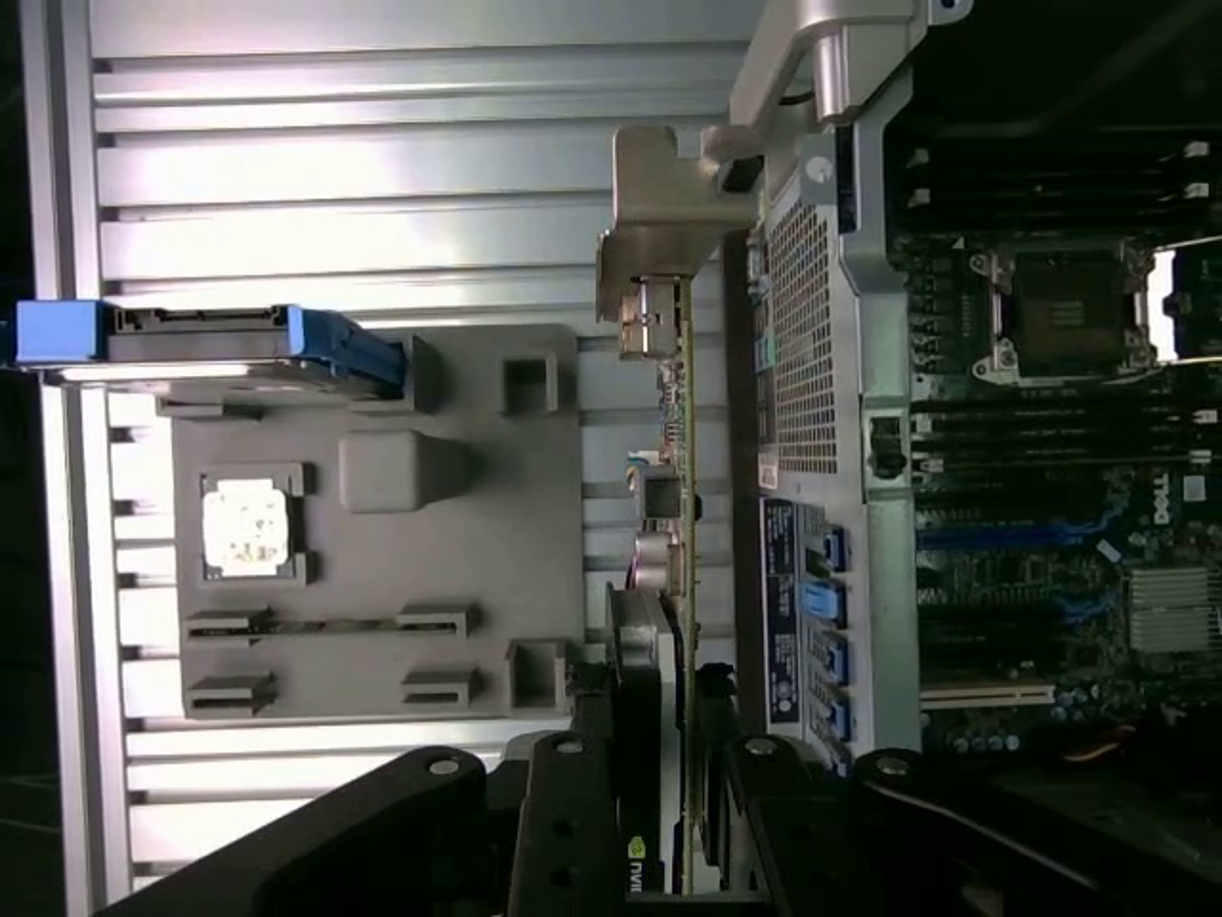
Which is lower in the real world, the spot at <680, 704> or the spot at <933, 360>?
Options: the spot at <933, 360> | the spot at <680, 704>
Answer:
the spot at <933, 360>
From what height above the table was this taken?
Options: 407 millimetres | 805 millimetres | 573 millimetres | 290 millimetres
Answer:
407 millimetres
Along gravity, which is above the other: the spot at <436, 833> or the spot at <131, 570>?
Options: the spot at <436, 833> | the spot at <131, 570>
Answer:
the spot at <436, 833>
